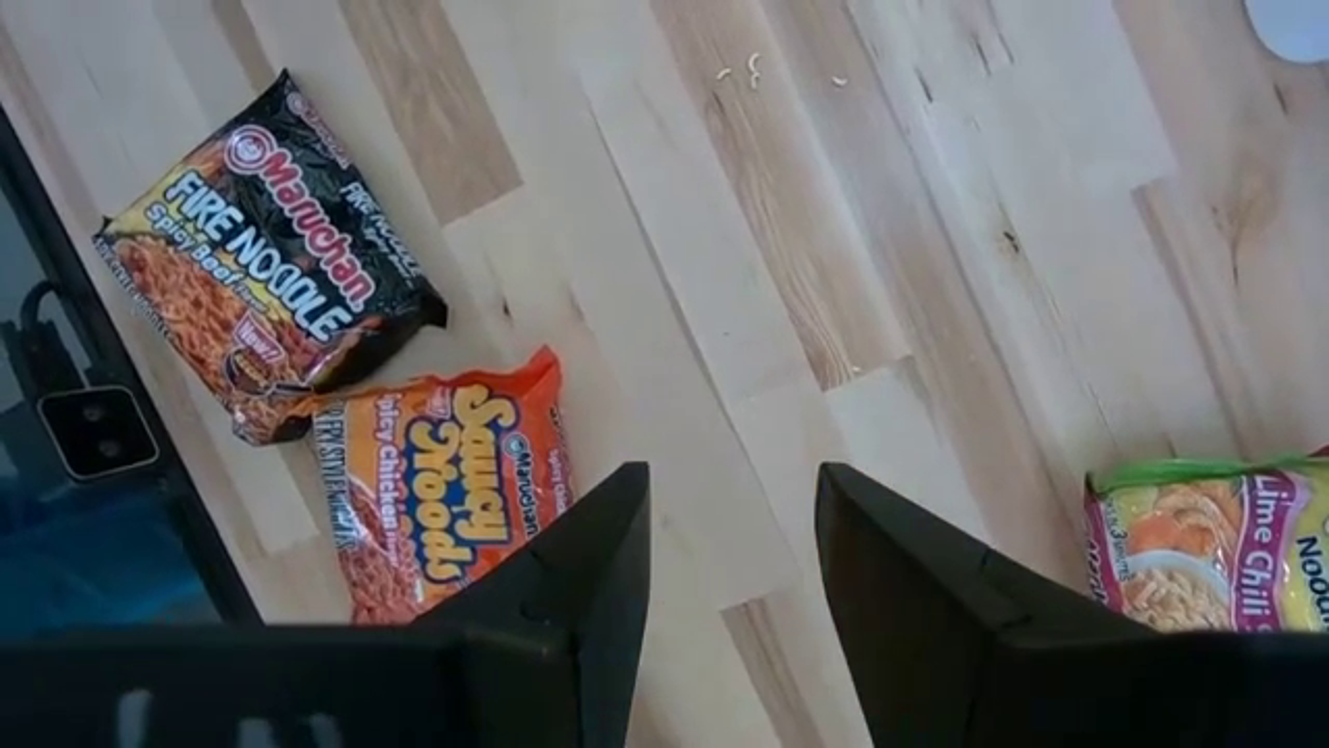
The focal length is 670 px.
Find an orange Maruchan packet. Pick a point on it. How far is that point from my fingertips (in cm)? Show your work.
Where the fingertips would meet: at (738, 497), depth ≈ 10.9 cm
Orange Maruchan packet: at (445, 470), depth ≈ 29.7 cm
Ahead = object depth - fingertip depth = 29.7 - 10.9 = 18.8 cm
Right of the fingertips ≈ -11.1 cm
Down from the fingertips ≈ 2.0 cm
Distance = sqrt(ahead^2 + right^2 + down^2) = sqrt(18.8^2 + (-11.1)^2 + 2.0^2) = 21.9 cm
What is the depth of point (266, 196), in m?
0.300
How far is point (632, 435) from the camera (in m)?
0.325
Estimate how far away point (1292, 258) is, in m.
0.283
